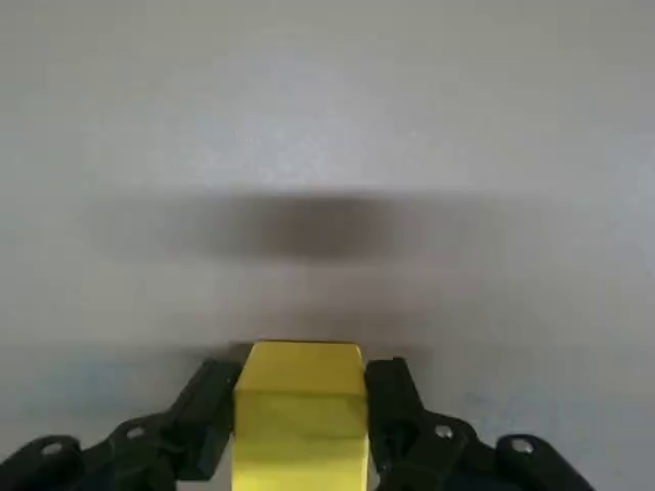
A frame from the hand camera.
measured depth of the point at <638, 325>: 0.190 m
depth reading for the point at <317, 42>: 0.169 m
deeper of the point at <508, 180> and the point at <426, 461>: The point at <508, 180>
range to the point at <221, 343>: 0.185 m
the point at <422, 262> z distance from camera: 0.183 m
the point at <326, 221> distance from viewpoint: 0.179 m
